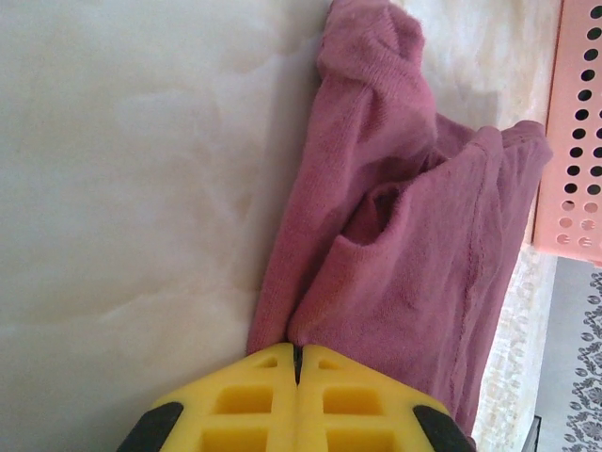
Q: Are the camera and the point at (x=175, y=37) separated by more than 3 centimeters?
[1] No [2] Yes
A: 2
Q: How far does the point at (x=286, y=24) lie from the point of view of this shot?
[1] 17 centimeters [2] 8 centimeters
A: 2
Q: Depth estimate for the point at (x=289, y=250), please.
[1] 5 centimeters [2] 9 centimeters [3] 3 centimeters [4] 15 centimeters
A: 2
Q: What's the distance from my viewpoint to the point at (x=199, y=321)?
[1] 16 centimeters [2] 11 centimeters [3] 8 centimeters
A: 3
